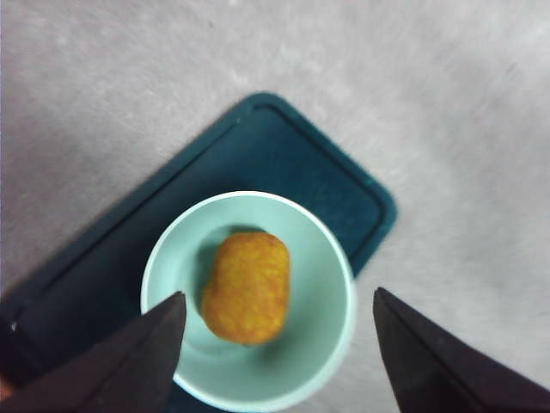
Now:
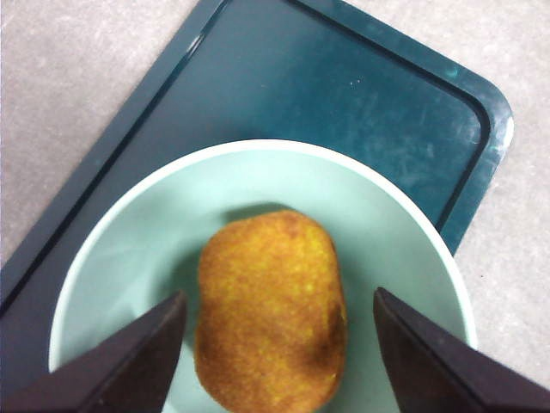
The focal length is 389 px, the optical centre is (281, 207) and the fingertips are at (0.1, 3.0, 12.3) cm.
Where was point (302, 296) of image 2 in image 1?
[271, 275]
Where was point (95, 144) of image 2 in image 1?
[156, 173]
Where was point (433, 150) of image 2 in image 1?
[352, 221]
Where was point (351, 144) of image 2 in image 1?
[307, 207]
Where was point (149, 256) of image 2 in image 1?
[187, 244]
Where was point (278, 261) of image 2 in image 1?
[262, 255]
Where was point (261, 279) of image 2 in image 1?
[252, 262]
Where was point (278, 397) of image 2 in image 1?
[249, 325]
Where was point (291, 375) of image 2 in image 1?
[258, 314]
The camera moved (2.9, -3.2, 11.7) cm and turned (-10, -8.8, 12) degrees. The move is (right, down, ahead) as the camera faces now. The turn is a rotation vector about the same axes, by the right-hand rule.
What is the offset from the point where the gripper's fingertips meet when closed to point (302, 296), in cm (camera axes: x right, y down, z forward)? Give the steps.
In image 1: (271, 275)
Lens distortion: small
Without the rotation = (271, 275) rotated by (10, 8.8, -12) degrees = (338, 201)
Parallax in y = 201 - 296 = -95 px
Pixels from centre = 201 - 207 = -6 px
Depth = (focal length · move down - pixels from centre · move ahead) / parallax = (389 · (-3.2) - (-6) · 11.7) / (-95) = (-1244.8 - (-70.2)) / (-95) = -1174.6 / (-95) = 12.4 cm
Right of the camera = (x - centre x) · depth / focal length = (302 - 281) · 12.4 / 389 = 0.7 cm
Down from the camera = (y - centre y) · depth / focal length = (296 - 207) · 12.4 / 389 = 2.8 cm
Offset = (right, down, depth) - fingertips = (0.7, 2.8, 12.4) - (0.1, 3.0, 12.3) = (0.6, -0.2, 0.1) cm
If I closed now, would that point be between the fingertips? yes
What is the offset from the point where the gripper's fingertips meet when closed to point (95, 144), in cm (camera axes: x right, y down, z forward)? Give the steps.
In image 1: (156, 173)
Lens distortion: small
Without the rotation = (156, 173) rotated by (10, 8.8, -12) degrees = (206, 126)
Parallax in x = 206 - 95 = 111 px
Pixels from centre = 206 - 281 = -75 px
Depth = (focal length · move right - pixels from centre · move ahead) / parallax = (389 · 2.9 - (-75) · 11.7) / 111 = (1128.1 - (-877.5)) / 111 = 2005.6 / 111 = 18.1 cm
Right of the camera = (x - centre x) · depth / focal length = (95 - 281) · 18.1 / 389 = -8.7 cm
Down from the camera = (y - centre y) · depth / focal length = (144 - 207) · 18.1 / 389 = -2.9 cm
Offset = (right, down, depth) - fingertips = (-8.7, -2.9, 18.1) - (0.1, 3.0, 12.3) = (-8.8, -5.9, 5.8) cm
If I closed now, would that point be between the fingertips? no
